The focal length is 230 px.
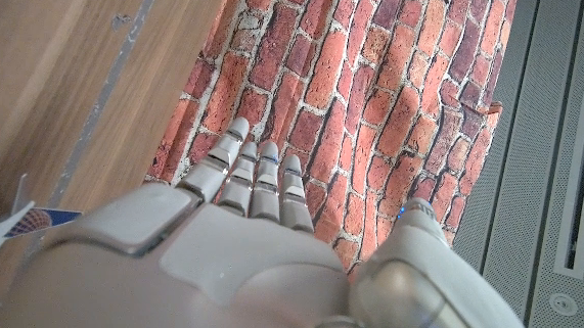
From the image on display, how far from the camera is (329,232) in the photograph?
1.888ft

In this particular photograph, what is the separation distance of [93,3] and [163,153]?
366 mm

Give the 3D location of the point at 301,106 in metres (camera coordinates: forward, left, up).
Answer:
(0.542, -0.021, 0.125)

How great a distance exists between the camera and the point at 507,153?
1265mm

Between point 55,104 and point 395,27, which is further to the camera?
point 395,27

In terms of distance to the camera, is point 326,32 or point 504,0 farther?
point 504,0

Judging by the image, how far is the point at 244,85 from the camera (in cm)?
52.9

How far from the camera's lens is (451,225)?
2.278ft

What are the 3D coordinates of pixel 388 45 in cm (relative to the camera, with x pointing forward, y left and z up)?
(64.1, -26.4, 30.2)

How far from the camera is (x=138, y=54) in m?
0.264

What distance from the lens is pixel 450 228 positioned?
2.280 feet

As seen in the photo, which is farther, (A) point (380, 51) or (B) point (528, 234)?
(B) point (528, 234)

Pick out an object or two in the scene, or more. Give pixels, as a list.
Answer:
- small white model aeroplane (0, 236)

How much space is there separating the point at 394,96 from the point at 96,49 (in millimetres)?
632

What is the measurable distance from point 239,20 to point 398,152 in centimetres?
51.8

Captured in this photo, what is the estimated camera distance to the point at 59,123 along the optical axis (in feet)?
0.597

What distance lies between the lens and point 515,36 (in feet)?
4.445

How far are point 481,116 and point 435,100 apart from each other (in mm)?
146
